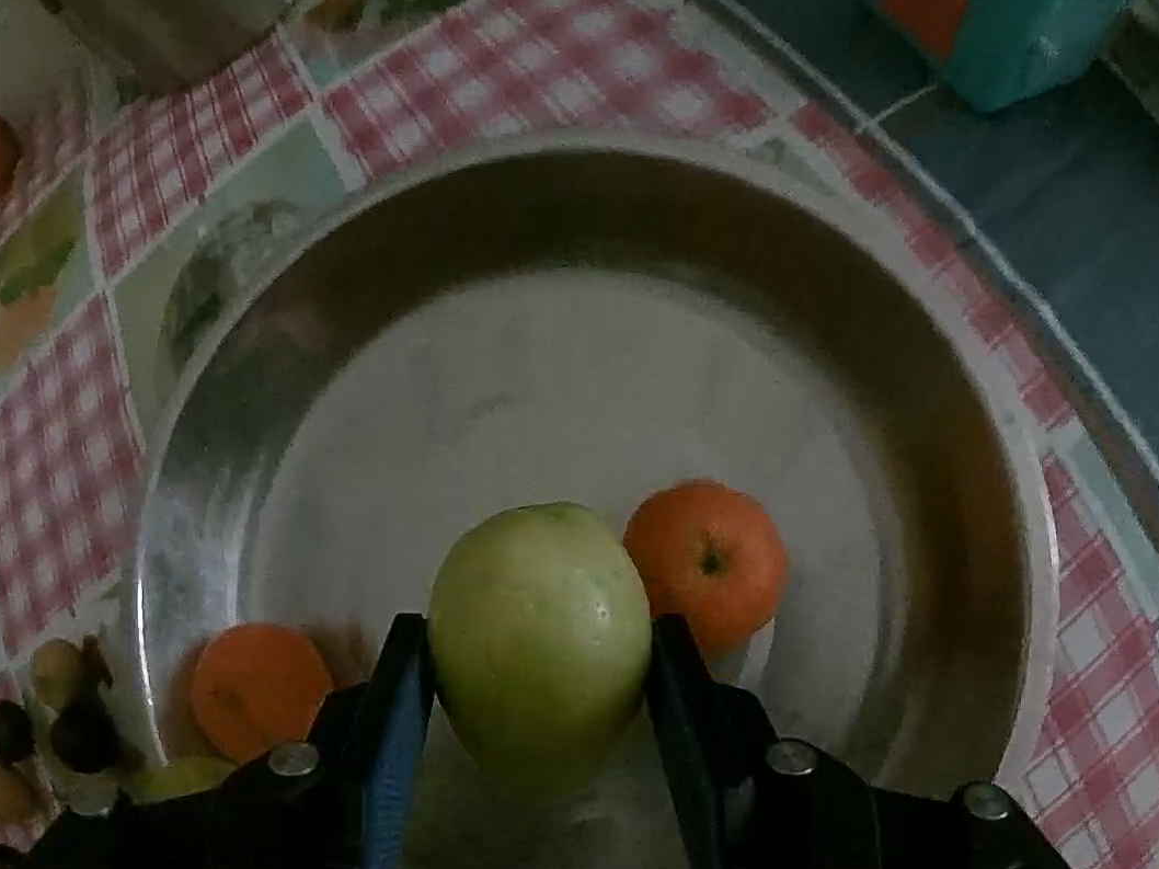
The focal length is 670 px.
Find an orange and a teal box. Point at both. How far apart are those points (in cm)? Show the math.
Orange: pixel (709, 556), depth ≈ 13.3 cm
Teal box: pixel (1019, 7), depth ≈ 11.7 cm
Difference across the image ≈ 17.6 cm
Depth difference = 13.3 - 11.7 = 1.6 cm
Total distance = sqrt(difference across the image^2 + depth difference^2) = sqrt(17.6^2 + 1.6^2) = 17.7 cm
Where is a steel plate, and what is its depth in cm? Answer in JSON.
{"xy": [593, 318], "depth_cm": 18.3}
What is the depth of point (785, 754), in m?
0.078
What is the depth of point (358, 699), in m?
0.095
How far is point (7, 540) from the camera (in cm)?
24.1
